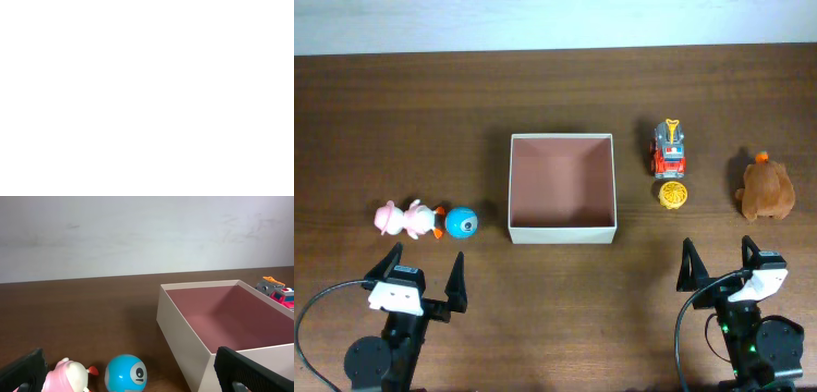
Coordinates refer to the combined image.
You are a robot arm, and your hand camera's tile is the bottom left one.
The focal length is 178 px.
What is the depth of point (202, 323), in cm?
40.7
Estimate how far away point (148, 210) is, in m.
0.55
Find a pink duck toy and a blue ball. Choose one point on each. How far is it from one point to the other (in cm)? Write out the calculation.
Pink duck toy: at (69, 377), depth ≈ 22.8 cm
Blue ball: at (126, 373), depth ≈ 22.5 cm
Difference in the image plane ≈ 7.3 cm
Depth difference = 22.8 − 22.5 = 0.3 cm
Total distance = √(difference in the image plane² + depth difference²) = √(7.3² + 0.3²) = 7.3 cm
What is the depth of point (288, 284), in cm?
61.3
